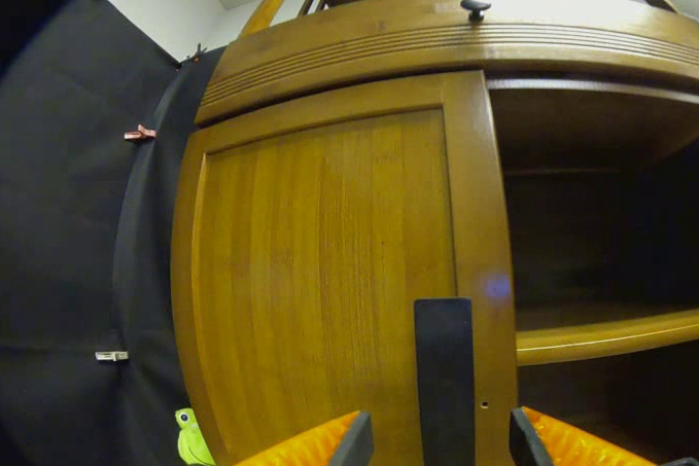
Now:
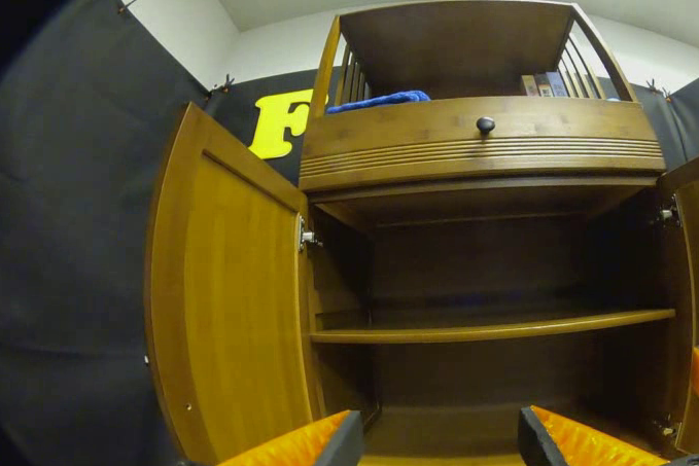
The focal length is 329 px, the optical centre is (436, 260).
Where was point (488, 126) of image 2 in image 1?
[480, 7]
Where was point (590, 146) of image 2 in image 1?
[636, 44]
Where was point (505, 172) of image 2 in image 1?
[511, 66]
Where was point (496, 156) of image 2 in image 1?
[495, 44]
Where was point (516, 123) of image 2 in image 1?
[521, 13]
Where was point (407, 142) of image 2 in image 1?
[354, 37]
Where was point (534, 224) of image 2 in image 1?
[555, 187]
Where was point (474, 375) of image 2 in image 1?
hidden
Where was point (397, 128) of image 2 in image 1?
[343, 25]
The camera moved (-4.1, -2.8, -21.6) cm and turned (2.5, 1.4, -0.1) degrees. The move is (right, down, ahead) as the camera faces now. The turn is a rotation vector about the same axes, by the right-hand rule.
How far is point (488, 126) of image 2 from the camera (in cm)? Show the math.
Same point in image 1: (480, 7)
Lens distortion: too large to triangulate
Depth ≈ 43.2 cm
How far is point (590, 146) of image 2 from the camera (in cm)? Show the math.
Same point in image 1: (636, 44)
Lens distortion: too large to triangulate
Depth ≈ 43.2 cm
